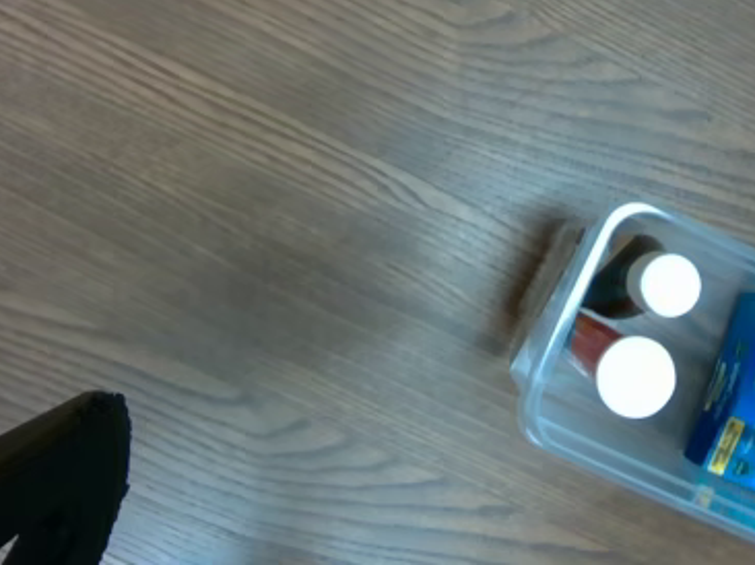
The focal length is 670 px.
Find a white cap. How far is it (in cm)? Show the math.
Pixel: (634, 372)
Endpoints: (636, 337), (636, 417)
Apparent size = 417 - 337 = 80 px
True size: about 3.4 cm
Depth = focal length * true size / apparent size = 670 * 3.4 / 80 = 28.5 cm
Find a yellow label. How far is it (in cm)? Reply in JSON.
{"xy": [735, 427], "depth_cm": 39.2}
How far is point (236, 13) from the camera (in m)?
0.40
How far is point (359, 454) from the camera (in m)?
0.41
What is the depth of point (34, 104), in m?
0.39
